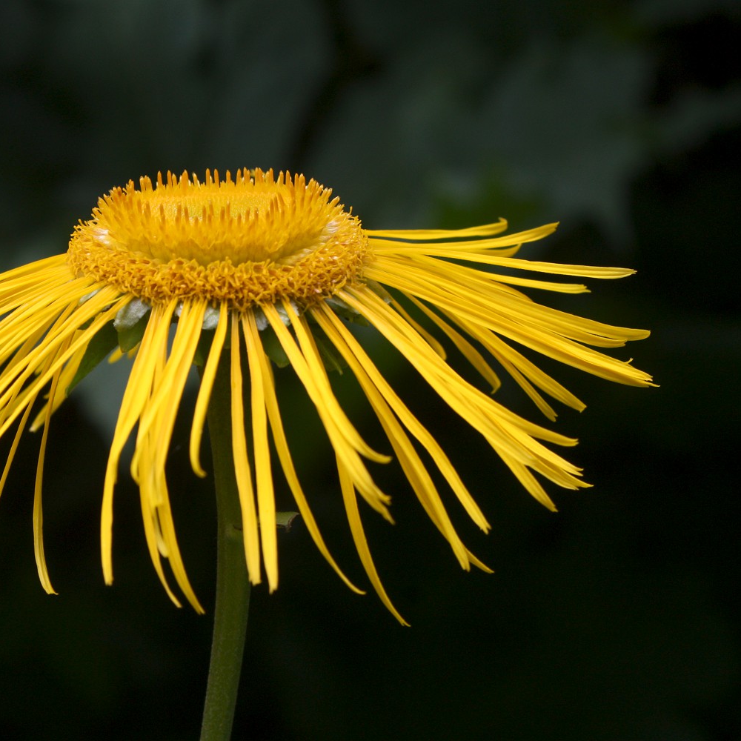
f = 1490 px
Could you work out the distance between the telekia speciosa flower at [252, 324] and the thin strap-shaped petal at [261, 451]? 1.5 centimeters
Estimate depth: the telekia speciosa flower at [252, 324]. 13.6 centimeters
Depth estimate for the thin strap-shaped petal at [261, 451], please. 12.5 centimeters
Checking: how far is the flower center dome at [221, 240] from my camera right now? 13.9 centimeters
Along the viewing direction, how far away is the surface at [280, 344]? 13.5 centimeters
What is the depth value of the surface at [192, 238]? 13.9 centimeters
